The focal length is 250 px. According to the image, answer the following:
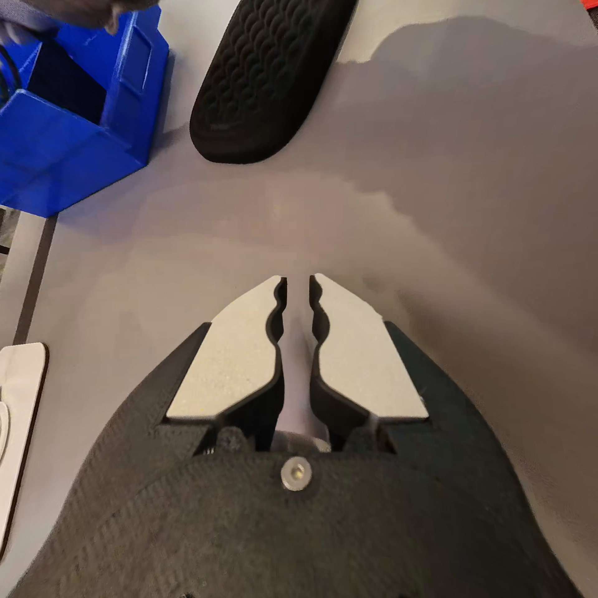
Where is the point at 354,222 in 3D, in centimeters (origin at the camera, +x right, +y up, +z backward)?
(3.4, 4.6, -15.2)

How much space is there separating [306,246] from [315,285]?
5.3 cm

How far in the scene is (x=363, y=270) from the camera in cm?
14.3

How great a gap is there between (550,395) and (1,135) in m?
0.432

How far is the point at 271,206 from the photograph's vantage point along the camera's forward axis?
7.33 inches

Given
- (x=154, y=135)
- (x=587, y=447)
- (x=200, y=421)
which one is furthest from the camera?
(x=154, y=135)

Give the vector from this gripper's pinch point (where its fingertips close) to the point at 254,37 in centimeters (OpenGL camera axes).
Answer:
(-3.8, 20.9, -6.8)

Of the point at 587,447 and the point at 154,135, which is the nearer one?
the point at 587,447

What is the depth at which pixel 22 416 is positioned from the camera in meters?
0.285

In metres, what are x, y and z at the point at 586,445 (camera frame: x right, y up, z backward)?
(0.102, -0.052, -0.090)

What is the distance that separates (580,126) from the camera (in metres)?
0.111

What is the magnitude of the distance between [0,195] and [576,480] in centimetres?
59.6

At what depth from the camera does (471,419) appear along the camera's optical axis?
0.203 ft

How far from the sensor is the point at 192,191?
9.36 inches

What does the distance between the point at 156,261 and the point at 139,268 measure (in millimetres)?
27

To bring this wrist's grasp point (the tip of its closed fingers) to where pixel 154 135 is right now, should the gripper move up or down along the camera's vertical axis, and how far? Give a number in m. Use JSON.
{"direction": "up", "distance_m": 0.184}

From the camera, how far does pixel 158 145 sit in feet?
0.943

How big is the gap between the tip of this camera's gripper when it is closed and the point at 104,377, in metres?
0.222

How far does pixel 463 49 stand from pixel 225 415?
0.221 metres

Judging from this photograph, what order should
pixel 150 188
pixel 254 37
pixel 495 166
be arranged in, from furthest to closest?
pixel 150 188, pixel 254 37, pixel 495 166

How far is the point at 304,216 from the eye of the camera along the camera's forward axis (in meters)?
0.170

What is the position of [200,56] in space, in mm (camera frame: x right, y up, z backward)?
(-114, 280, -289)

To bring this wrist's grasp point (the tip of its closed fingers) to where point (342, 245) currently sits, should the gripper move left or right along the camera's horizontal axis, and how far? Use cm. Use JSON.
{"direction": "right", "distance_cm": 2.6}

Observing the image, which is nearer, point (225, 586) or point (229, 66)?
point (225, 586)

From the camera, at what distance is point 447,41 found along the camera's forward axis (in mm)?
149

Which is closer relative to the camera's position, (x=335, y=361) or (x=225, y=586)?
(x=225, y=586)

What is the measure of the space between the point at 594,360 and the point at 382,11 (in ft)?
0.810
